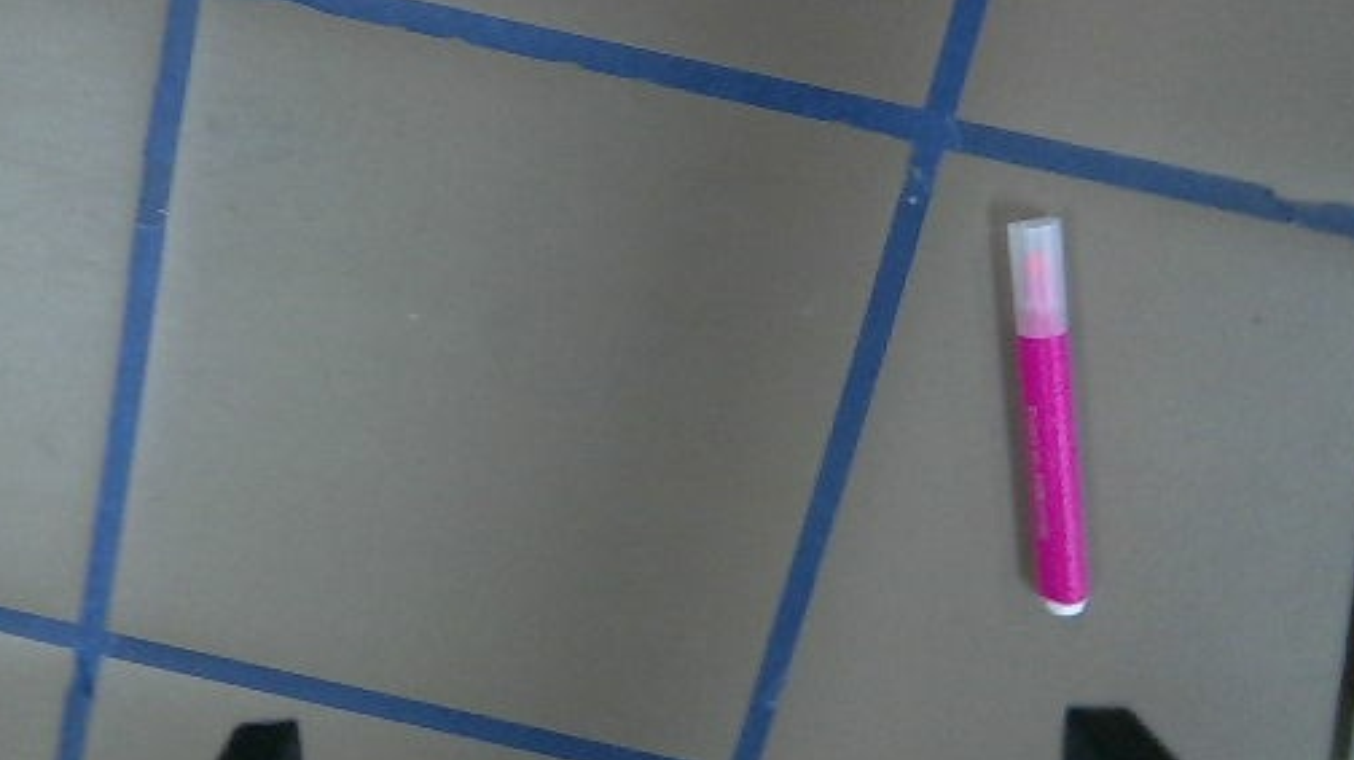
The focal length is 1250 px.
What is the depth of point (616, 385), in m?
0.412
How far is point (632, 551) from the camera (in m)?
0.426
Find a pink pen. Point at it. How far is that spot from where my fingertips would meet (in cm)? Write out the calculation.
Where the fingertips would meet: at (674, 742), depth ~ 16.0 cm
Pink pen: at (1035, 240), depth ~ 38.6 cm
Ahead = object depth - fingertip depth = 38.6 - 16.0 = 22.6 cm
Right of the fingertips ~ 12.8 cm
Down from the fingertips ~ -7.4 cm
Total distance = sqrt(ahead**2 + right**2 + down**2) = sqrt(22.6**2 + 12.8**2 + (-7.4)**2) = 27.0 cm
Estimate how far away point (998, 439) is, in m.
0.409
